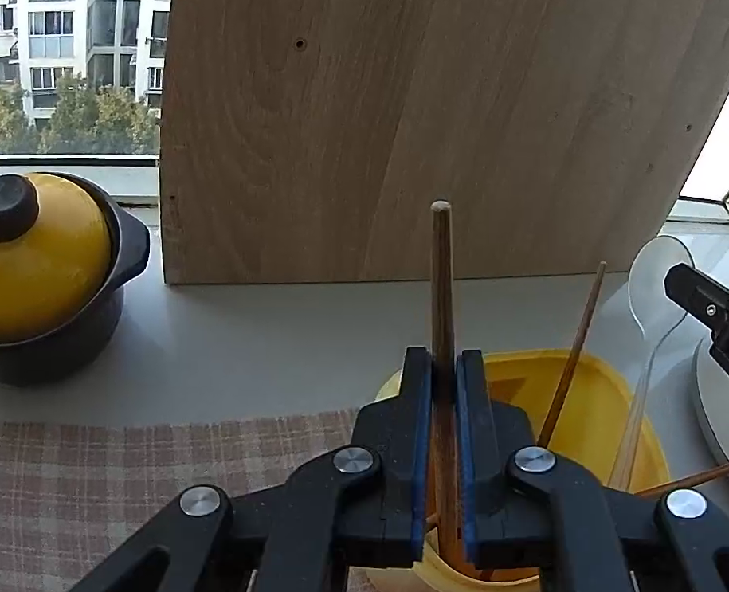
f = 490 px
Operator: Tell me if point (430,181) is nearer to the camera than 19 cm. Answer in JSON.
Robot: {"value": false}
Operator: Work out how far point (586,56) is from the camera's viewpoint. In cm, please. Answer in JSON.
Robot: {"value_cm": 33.8}
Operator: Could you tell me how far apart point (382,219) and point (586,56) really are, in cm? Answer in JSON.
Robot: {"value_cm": 22.3}
